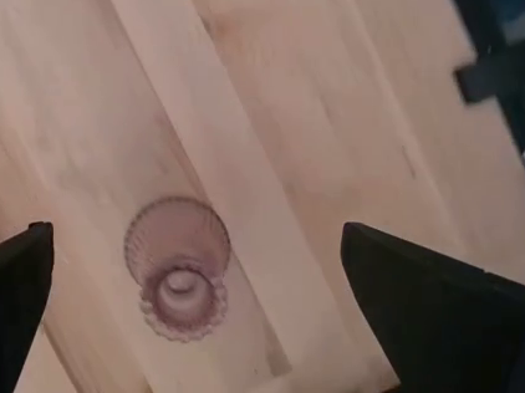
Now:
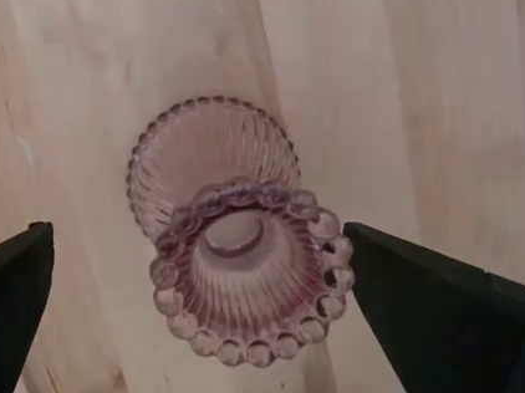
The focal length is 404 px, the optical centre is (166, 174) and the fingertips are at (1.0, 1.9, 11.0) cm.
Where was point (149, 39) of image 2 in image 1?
[121, 173]
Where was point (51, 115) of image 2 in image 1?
[72, 230]
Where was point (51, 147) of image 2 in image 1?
[76, 249]
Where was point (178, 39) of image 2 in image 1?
[137, 170]
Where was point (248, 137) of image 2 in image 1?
[191, 219]
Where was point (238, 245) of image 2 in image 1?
[185, 287]
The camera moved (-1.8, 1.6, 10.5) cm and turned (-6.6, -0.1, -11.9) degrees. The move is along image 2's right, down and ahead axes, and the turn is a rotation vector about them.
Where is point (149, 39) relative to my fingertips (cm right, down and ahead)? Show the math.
In image 1: (121, 173)
Lens distortion: small
Corrected for the turn = (121, 173) rotated by (6.6, 0.1, 11.9) degrees = (127, 117)
Parallax in y = 117 - 39 = 78 px
Pixels from centre = 117 - 174 = -57 px
Depth = (focal length * move down - pixels from centre * move ahead) / parallax = (404 * 1.6 - (-57) * 10.5) / 78 = (646.4 - (-598.5)) / 78 = 1244.9 / 78 = 16.0 cm
Right of the camera = (x - centre x) * depth / focal length = (149 - 166) * 16.0 / 404 = -0.7 cm
Down from the camera = (y - centre y) * depth / focal length = (39 - 174) * 16.0 / 404 = -5.3 cm
Offset = (right, down, depth) - fingertips = (-0.7, -5.3, 16.0) - (1.0, 1.9, 11.0) = (-1.7, -7.2, 5.0) cm
Between the fingers? no
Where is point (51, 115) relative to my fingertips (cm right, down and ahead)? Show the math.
In image 1: (72, 230)
Lens distortion: small
Corrected for the turn = (72, 230) rotated by (6.6, 0.1, 11.9) degrees = (69, 163)
Parallax in y = 163 - 115 = 48 px
Pixels from centre = 163 - 174 = -11 px
Depth = (focal length * move down - pixels from centre * move ahead) / parallax = (404 * 1.6 - (-11) * 10.5) / 48 = (646.4 - (-115.5)) / 48 = 761.9 / 48 = 15.9 cm
Right of the camera = (x - centre x) * depth / focal length = (51 - 166) * 15.9 / 404 = -4.5 cm
Down from the camera = (y - centre y) * depth / focal length = (115 - 174) * 15.9 / 404 = -2.3 cm
Offset = (right, down, depth) - fingertips = (-4.5, -2.3, 15.9) - (1.0, 1.9, 11.0) = (-5.5, -4.2, 4.9) cm
Between the fingers? no
